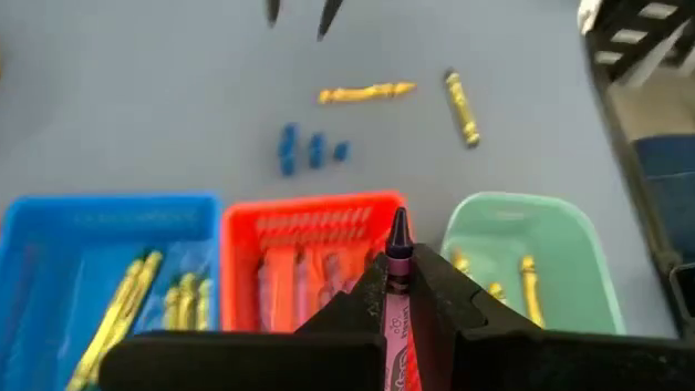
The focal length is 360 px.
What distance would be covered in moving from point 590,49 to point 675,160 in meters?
0.43

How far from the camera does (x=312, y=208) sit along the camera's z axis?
226 mm

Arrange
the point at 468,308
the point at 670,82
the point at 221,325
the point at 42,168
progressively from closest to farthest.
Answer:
the point at 468,308 < the point at 221,325 < the point at 42,168 < the point at 670,82

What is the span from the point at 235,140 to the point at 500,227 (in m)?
0.22

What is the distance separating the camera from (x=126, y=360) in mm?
36

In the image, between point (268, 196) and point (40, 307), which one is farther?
point (268, 196)

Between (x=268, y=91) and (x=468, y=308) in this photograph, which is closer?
(x=468, y=308)

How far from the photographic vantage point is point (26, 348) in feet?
0.64

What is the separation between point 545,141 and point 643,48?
1.422 feet

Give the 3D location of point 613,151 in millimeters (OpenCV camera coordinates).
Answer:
(267, -44, 356)

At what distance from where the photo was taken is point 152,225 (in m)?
0.23

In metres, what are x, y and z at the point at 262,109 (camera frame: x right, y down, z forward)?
(-0.074, -0.075, 0.314)

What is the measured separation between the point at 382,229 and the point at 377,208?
0.075 ft

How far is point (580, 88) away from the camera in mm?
386

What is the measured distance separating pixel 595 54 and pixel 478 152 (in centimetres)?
22.6

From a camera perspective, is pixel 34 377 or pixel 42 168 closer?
pixel 34 377

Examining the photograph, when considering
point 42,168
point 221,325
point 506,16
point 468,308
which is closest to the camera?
point 468,308

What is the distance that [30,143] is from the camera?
0.27 meters

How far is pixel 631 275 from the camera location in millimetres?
299

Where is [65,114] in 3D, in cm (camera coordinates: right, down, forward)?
(-22.5, -6.4, 28.5)

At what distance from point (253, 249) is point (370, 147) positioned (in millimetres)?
133

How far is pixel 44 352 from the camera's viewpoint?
0.674 ft

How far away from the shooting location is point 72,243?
233 mm
